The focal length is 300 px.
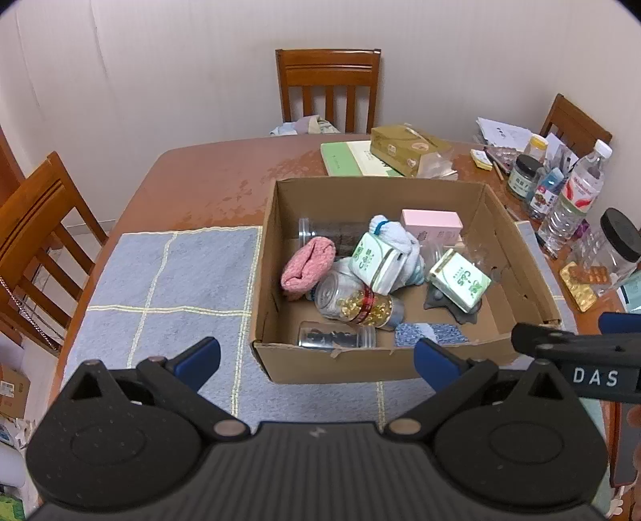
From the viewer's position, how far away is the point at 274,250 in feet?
1.122

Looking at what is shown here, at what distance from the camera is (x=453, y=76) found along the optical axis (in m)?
0.953

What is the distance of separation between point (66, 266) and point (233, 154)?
5.375 ft

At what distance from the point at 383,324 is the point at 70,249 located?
0.763 meters

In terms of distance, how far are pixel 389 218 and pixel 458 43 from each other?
3.411 ft

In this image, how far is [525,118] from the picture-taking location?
1.040 metres

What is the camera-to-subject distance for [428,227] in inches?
14.11

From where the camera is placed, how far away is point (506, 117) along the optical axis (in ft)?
3.473

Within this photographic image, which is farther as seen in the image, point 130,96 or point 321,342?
point 130,96

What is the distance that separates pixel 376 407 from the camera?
28.3cm

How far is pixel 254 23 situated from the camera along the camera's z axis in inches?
31.49

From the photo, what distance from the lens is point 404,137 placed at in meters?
0.474

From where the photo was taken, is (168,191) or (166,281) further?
(168,191)

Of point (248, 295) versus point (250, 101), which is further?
point (250, 101)

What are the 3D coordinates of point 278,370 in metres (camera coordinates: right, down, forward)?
(-0.036, 0.093, 0.263)

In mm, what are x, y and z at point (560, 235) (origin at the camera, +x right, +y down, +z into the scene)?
(424, -59, 392)

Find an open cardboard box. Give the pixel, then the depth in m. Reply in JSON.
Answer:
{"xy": [373, 367], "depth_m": 0.239}

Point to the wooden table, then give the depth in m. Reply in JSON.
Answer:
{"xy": [208, 180], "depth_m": 0.542}

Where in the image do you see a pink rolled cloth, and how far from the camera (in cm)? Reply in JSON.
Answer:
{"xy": [307, 267], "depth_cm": 30.2}

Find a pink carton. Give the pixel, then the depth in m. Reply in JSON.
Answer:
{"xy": [433, 225], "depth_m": 0.358}

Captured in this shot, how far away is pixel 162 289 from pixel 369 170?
397 millimetres

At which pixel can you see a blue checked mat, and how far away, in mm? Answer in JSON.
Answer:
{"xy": [168, 289], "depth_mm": 377}
